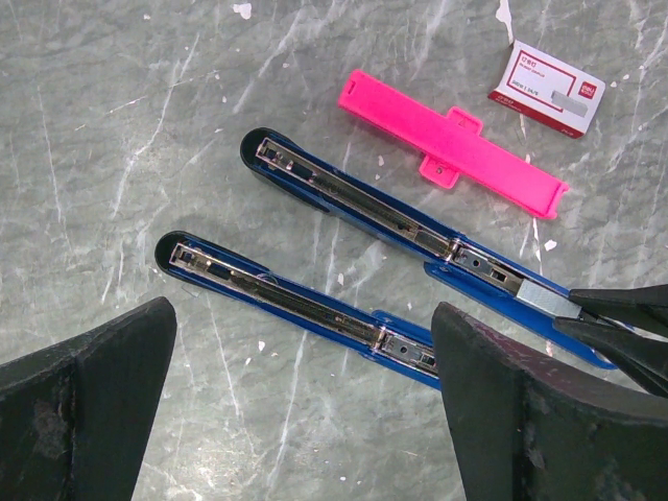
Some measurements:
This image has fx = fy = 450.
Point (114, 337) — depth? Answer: 4.1 inches
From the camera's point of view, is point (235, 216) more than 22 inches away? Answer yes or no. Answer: no
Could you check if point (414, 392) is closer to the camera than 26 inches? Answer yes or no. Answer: yes
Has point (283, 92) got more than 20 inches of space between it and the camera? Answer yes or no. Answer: no
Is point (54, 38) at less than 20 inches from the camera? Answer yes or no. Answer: yes
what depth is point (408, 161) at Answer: 11.9 inches
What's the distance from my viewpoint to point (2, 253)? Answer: 11.0 inches
